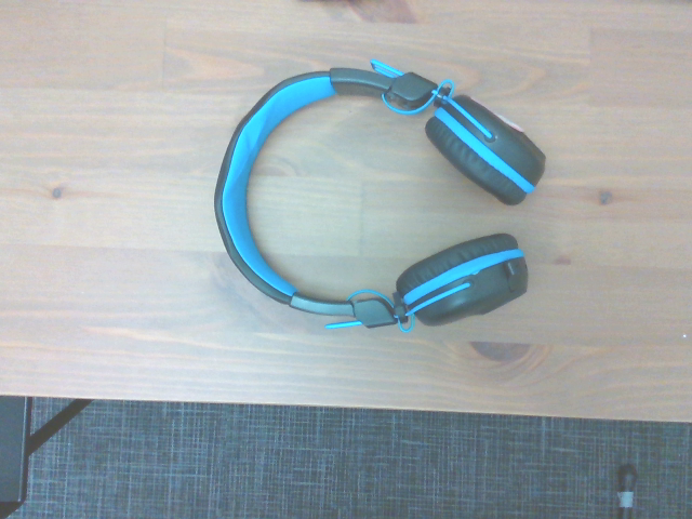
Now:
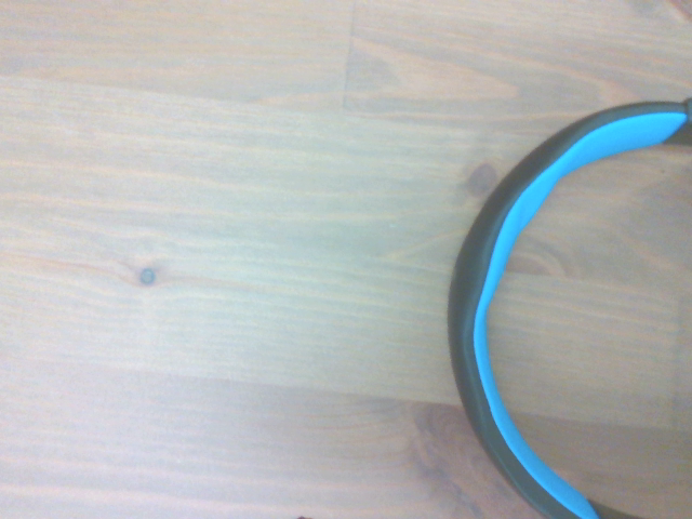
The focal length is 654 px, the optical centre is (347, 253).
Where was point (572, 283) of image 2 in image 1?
[300, 179]
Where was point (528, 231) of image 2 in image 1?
[273, 151]
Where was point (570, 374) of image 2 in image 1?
[300, 230]
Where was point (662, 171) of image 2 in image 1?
[348, 111]
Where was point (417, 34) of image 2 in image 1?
[203, 42]
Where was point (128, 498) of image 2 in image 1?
[55, 315]
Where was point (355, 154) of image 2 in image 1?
[171, 114]
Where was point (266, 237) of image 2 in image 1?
[123, 166]
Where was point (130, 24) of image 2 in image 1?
[37, 50]
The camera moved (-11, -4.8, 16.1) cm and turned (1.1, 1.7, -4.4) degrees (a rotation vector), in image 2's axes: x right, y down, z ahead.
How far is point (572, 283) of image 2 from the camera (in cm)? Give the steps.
Same point in image 1: (300, 179)
Lens distortion: small
With the camera's turn undone = (300, 179) rotated by (-1.1, -1.7, 4.4) degrees = (286, 187)
Shift in x = 286 - 572 = -286 px
Pixels from centre = 286 - 347 = -61 px
Depth = (focal length * move right - pixels from centre * move ahead) / shift = (654 * (-11) - (-61) * 16.1) / (-286) = (-7194 - (-982.1)) / (-286) = -6211.9 / (-286) = 21.7 cm
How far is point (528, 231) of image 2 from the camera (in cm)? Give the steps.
Same point in image 1: (273, 151)
Lens distortion: small
With the camera's turn undone = (273, 151) rotated by (-1.1, -1.7, 4.4) degrees = (261, 157)
Shift in x = 261 - 528 = -267 px
Pixels from centre = 261 - 347 = -86 px
Depth = (focal length * move right - pixels from centre * move ahead) / shift = (654 * (-11) - (-86) * 16.1) / (-267) = (-7194 - (-1384.6)) / (-267) = -5809.4 / (-267) = 21.8 cm
